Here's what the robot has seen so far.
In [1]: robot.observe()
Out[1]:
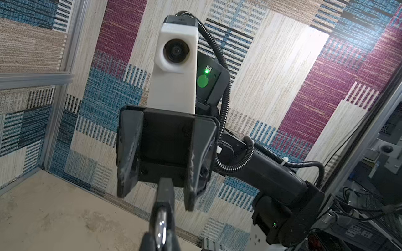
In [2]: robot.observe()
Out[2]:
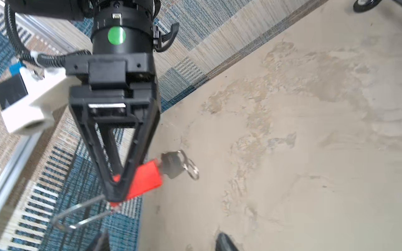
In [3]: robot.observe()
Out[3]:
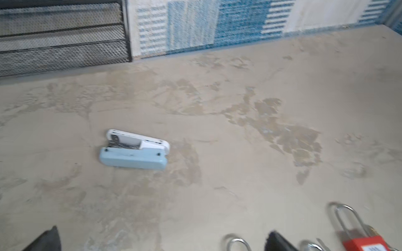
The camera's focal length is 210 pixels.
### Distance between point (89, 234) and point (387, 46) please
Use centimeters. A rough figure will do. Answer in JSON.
{"answer_cm": 80}

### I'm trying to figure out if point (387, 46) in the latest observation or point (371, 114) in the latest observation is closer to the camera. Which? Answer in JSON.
{"answer": "point (371, 114) in the latest observation"}

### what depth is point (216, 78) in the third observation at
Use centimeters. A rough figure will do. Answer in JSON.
{"answer_cm": 48}

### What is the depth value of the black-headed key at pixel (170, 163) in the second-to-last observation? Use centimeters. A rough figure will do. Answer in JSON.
{"answer_cm": 18}

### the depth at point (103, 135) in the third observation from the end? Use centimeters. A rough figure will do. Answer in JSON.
{"answer_cm": 78}

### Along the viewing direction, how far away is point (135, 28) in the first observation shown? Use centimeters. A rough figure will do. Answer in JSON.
{"answer_cm": 69}

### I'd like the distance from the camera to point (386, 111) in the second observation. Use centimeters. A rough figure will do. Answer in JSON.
{"answer_cm": 40}

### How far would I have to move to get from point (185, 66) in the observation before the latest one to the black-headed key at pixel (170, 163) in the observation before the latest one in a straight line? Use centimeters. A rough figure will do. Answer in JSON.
{"answer_cm": 63}

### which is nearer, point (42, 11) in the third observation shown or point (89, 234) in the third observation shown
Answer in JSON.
{"answer": "point (89, 234) in the third observation shown"}

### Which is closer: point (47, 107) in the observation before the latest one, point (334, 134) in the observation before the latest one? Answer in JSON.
{"answer": "point (47, 107) in the observation before the latest one"}

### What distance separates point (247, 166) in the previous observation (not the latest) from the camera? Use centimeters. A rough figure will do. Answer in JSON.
{"answer_cm": 50}

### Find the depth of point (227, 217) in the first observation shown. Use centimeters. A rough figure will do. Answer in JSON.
{"answer_cm": 86}

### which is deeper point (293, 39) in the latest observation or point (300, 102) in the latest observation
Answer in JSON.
{"answer": "point (293, 39) in the latest observation"}

